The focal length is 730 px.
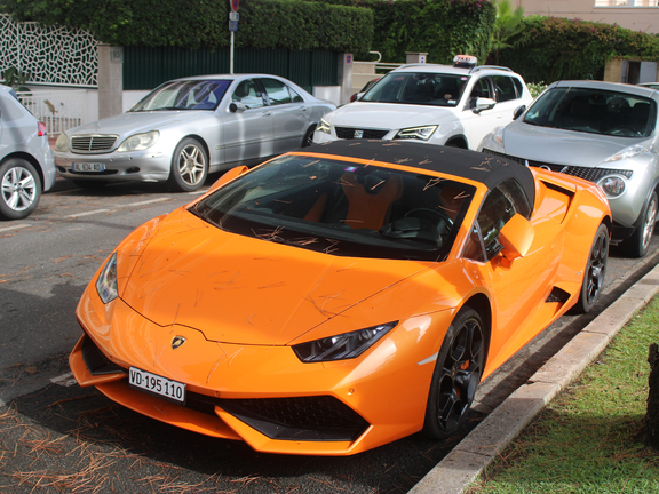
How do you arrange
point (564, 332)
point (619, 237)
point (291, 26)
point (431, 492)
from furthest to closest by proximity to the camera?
point (291, 26) → point (619, 237) → point (564, 332) → point (431, 492)

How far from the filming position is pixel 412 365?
3.20 metres

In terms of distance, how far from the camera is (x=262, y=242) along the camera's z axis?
390 cm

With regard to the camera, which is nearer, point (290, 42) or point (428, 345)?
point (428, 345)

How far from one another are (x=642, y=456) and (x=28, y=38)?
18.7 m

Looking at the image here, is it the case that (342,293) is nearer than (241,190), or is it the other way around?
(342,293)

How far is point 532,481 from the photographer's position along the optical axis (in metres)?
3.08

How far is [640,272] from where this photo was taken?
7.23 metres

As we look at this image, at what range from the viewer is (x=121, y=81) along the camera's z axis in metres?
16.6

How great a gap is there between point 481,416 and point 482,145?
516cm

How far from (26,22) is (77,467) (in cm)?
1770

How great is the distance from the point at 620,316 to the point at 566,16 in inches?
1763

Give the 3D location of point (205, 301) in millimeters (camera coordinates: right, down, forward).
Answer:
(-576, 252, 3387)

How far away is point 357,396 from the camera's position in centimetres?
302

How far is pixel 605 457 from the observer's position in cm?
326

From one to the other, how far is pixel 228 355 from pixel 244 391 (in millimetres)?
193

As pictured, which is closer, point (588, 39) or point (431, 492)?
point (431, 492)

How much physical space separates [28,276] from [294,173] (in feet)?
9.03

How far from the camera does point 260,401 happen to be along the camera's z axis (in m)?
3.02

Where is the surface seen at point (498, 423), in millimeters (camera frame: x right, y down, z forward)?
(825, 864, 3569)

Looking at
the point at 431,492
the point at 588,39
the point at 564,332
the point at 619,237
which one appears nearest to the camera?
the point at 431,492

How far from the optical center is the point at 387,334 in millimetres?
3163

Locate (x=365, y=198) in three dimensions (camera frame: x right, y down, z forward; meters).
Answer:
(0.21, -0.29, 4.33)
